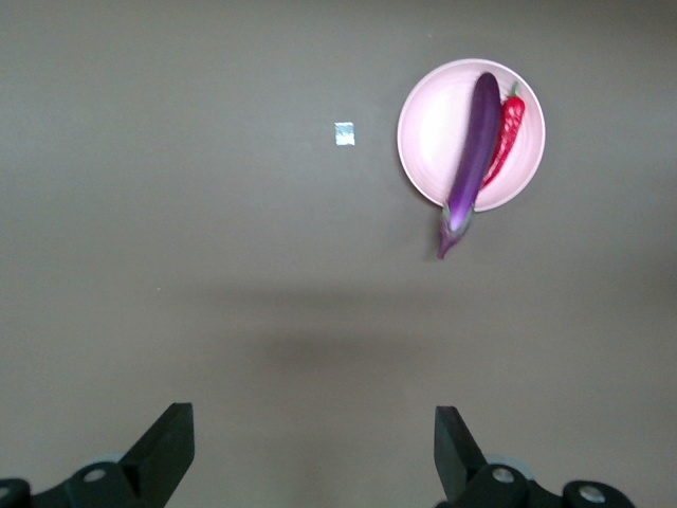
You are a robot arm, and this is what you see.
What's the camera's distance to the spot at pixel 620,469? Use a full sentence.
Along the camera's viewing axis, the spot at pixel 620,469 is 63.5 centimetres out.
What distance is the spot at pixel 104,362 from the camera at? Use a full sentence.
The spot at pixel 104,362 lies at roughly 61.2 centimetres from the camera.
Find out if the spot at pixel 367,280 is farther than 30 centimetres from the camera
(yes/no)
yes
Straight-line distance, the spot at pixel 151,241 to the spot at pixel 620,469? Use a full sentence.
The straight-line distance between the spot at pixel 151,241 and the spot at pixel 620,469 is 79.3 centimetres.
